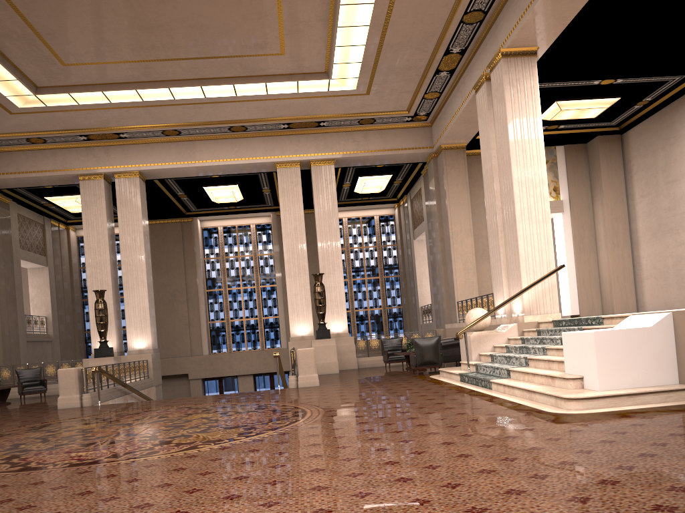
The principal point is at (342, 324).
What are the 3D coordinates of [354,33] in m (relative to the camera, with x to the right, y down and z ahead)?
(0.26, -6.10, 12.34)

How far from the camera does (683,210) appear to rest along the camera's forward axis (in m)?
15.3

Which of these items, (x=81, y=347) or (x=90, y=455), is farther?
(x=81, y=347)

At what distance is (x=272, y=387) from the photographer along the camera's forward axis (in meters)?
24.3

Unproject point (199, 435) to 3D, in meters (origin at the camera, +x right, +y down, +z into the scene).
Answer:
(-1.65, 1.28, 6.80)

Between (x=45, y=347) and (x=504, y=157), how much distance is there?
17280 millimetres

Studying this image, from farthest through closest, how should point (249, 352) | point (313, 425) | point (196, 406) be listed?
point (249, 352) → point (196, 406) → point (313, 425)

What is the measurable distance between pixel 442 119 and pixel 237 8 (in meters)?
7.15

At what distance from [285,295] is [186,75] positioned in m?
11.5

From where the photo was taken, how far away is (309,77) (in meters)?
14.4

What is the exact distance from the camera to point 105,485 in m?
4.51

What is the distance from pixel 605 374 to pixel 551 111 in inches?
435

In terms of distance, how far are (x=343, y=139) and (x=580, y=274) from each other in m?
8.38

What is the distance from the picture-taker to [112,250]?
1758 centimetres

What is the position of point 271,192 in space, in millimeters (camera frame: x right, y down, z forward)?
(-2619, -4860, 21667)

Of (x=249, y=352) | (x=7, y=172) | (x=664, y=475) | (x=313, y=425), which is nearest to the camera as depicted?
(x=664, y=475)

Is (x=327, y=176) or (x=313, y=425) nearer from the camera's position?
(x=313, y=425)

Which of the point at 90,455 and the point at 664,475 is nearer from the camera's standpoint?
the point at 664,475

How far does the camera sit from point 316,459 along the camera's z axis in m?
4.83

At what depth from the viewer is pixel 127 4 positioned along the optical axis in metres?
10.9

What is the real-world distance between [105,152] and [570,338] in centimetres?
1489

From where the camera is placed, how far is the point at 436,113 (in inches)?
671

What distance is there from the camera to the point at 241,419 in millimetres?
7946
